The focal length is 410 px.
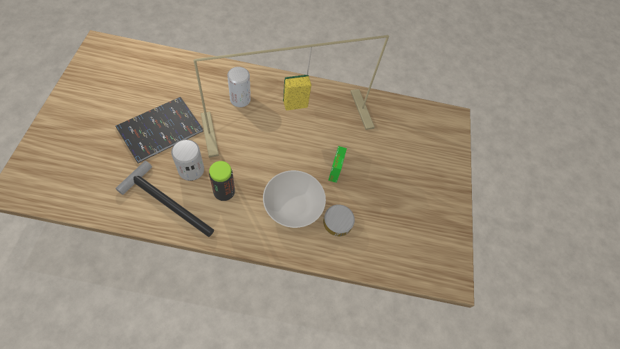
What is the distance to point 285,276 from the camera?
1.752m

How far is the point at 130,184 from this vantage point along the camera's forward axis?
3.704 ft

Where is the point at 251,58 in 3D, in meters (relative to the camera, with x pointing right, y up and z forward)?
(-0.331, 0.656, 2.313)

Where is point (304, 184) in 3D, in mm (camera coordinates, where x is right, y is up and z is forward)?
(-15, -29, 1186)

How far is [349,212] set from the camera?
1142 millimetres

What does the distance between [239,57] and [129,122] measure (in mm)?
1200

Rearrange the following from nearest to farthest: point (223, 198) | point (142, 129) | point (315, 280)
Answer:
point (223, 198) < point (142, 129) < point (315, 280)

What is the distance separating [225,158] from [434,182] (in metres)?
0.639

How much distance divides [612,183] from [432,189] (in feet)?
5.035

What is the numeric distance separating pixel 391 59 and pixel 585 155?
119.3 centimetres

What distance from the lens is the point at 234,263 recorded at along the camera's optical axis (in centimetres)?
175.6

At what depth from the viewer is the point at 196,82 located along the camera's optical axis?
1.344 metres

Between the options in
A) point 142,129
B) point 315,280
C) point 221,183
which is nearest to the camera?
point 221,183

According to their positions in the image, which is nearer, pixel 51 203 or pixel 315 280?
pixel 51 203

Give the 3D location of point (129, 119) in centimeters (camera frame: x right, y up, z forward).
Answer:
(-55.4, 16.8, 125.0)

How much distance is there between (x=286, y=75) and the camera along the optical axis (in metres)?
1.398

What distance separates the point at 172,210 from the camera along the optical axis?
1111mm

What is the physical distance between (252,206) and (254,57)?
4.561ft

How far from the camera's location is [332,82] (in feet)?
4.609

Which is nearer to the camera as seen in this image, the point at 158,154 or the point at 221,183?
the point at 221,183

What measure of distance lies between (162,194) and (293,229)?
14.68 inches

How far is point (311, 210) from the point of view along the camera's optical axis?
1.161 m
